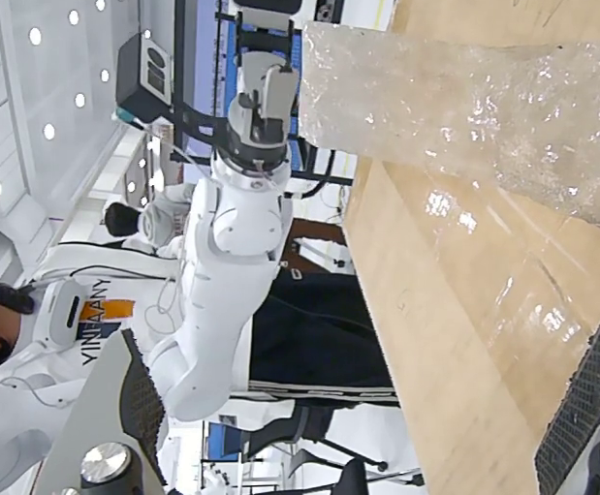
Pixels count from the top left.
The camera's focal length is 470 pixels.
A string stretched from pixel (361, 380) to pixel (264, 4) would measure 31.4 inches.
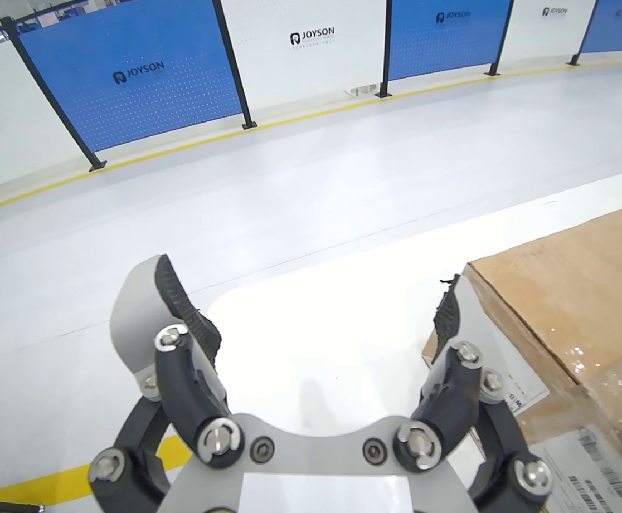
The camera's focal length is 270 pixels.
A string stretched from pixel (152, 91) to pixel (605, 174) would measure 132.3 inches.
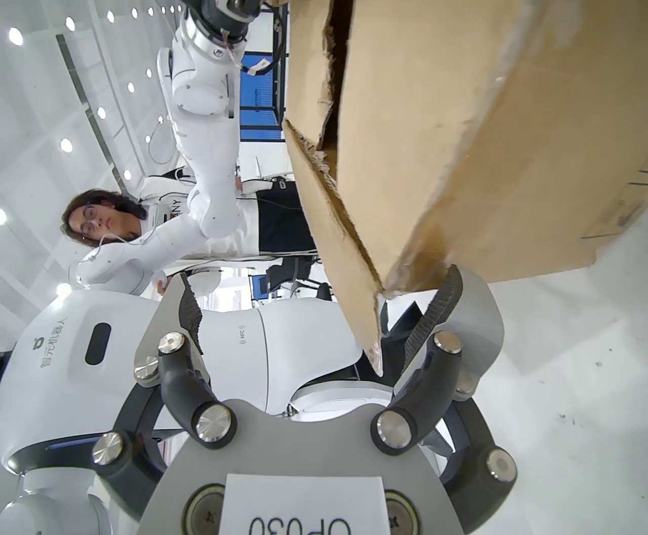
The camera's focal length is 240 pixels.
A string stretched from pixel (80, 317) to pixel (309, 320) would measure 15.3 inches.
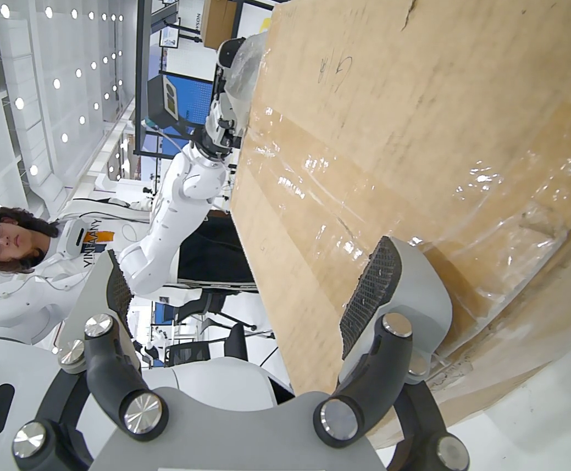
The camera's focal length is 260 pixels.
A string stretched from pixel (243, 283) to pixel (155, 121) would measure 30.7 inches.
